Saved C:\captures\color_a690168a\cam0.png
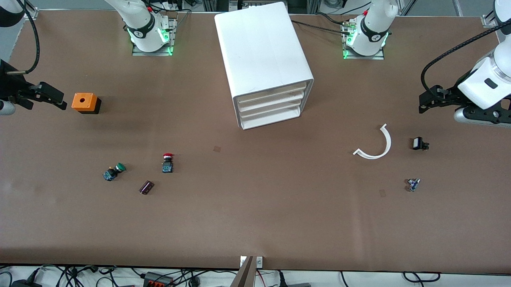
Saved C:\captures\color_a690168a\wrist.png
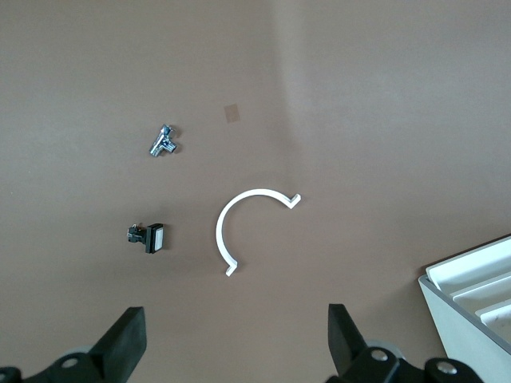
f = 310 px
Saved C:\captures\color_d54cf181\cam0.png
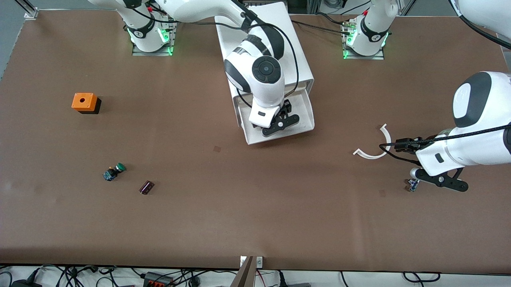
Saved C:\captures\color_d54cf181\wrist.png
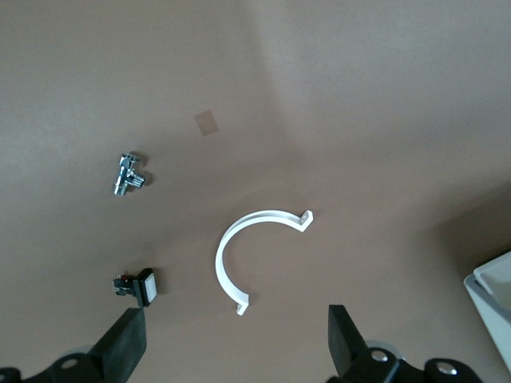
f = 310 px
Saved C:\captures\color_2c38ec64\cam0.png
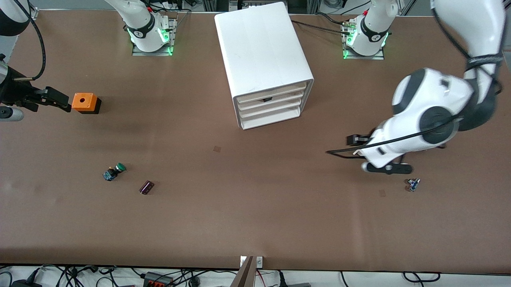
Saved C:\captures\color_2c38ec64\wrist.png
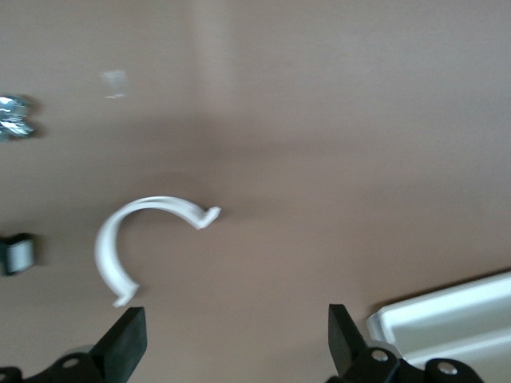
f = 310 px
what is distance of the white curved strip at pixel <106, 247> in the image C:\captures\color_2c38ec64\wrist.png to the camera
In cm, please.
41.6 cm

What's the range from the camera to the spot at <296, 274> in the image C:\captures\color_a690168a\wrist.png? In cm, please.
59.3 cm

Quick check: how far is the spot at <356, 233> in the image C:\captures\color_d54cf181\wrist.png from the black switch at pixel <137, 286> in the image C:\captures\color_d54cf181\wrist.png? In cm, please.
33.7 cm

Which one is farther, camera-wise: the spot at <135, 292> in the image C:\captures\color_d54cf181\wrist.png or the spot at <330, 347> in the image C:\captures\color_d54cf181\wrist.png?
the spot at <135, 292> in the image C:\captures\color_d54cf181\wrist.png

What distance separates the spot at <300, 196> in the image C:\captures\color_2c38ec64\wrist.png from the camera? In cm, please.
40.3 cm

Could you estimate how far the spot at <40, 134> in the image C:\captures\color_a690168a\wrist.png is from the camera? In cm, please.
56.3 cm

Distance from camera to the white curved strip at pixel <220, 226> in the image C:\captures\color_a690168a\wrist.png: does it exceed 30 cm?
yes

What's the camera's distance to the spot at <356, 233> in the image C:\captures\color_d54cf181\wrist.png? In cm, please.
46.9 cm

